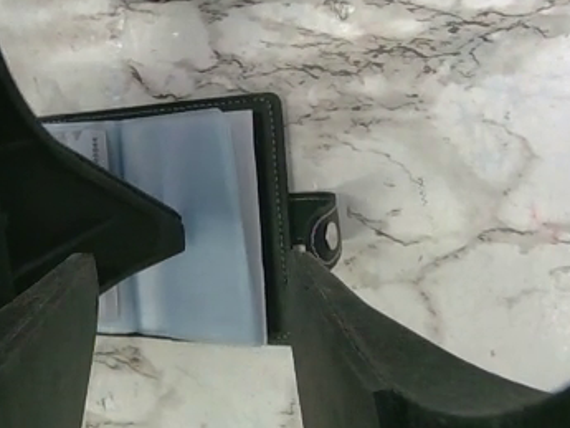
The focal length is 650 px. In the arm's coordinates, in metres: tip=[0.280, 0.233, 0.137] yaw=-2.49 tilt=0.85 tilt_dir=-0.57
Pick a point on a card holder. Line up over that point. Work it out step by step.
Card holder: pixel (294, 220)
Going straight down, the gripper lands at: (308, 208)
Offset right in the picture ≈ -0.005 m
Offset up in the picture ≈ -0.005 m
Picture right, in the arm's axes = (cos(yaw), sin(yaw)) = (cos(-2.49), sin(-2.49)) = (-0.795, -0.606)
Picture up, in the arm's axes = (-sin(yaw), cos(yaw)) = (0.606, -0.795)
Move = offset right · picture right + offset up · picture up = -0.005 · (-0.795, -0.606) + (-0.005) · (0.606, -0.795) = (0.001, 0.007) m
Target = tip + move = (0.280, 0.233) + (0.001, 0.007) = (0.281, 0.240) m
Distance to move = √(0.001² + 0.007²) = 0.007 m
Already lined up (within 0.02 m)? 0.007 < 0.02, so yes
